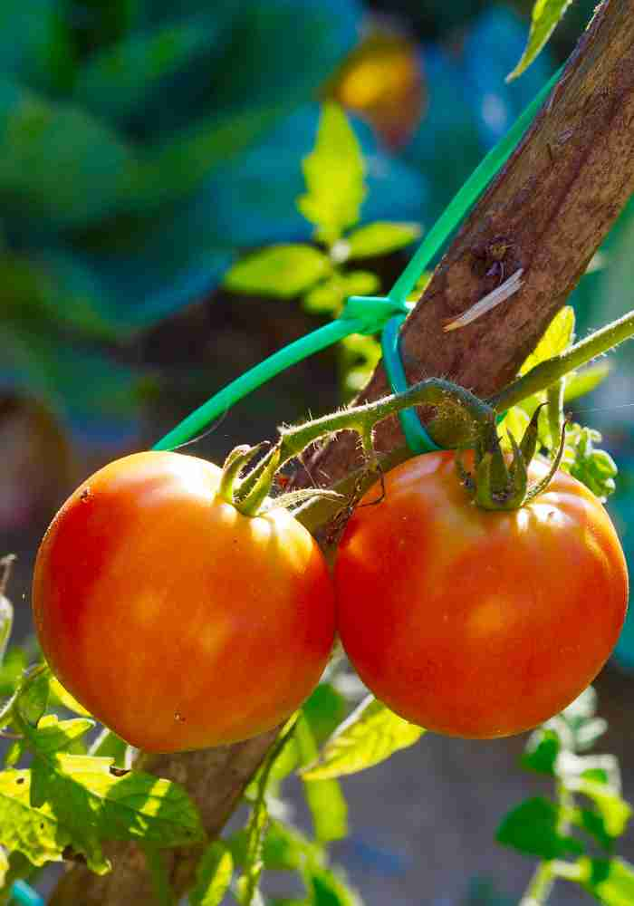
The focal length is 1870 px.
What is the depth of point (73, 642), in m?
0.399
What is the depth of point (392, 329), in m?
0.471
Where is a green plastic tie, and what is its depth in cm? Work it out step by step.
Location: (366, 306)
Opposite edges: (152, 448), (561, 67)
Apparent span = sqrt((561 - 152)^2 + (448 - 67)^2) = 559 px
True span: about 14.0 cm
Distance from the camera = focal length * true span / apparent span = 1870 * 14.0 / 559 = 46.8 cm
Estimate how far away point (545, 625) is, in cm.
39.7
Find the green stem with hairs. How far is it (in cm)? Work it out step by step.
Location: (387, 409)
Opposite edges: (280, 438), (481, 399)
Apparent span = sqrt((481 - 280)^2 + (438 - 399)^2) = 205 px
True span: about 4.4 cm
Distance from the camera = focal length * true span / apparent span = 1870 * 4.4 / 205 = 40.1 cm
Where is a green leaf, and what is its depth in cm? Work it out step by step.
Location: (333, 178)
Opposite edges: (330, 245), (337, 105)
Apparent span = sqrt((337 - 330)^2 + (245 - 105)^2) = 140 px
True span: about 4.1 cm
Distance from the camera = focal length * true span / apparent span = 1870 * 4.1 / 140 = 54.8 cm
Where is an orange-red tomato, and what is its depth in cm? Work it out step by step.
Location: (179, 607)
Opposite edges: (57, 515), (304, 697)
Apparent span = sqrt((304 - 57)^2 + (697 - 515)^2) = 307 px
True span: about 6.5 cm
Distance from the camera = focal length * true span / apparent span = 1870 * 6.5 / 307 = 39.6 cm
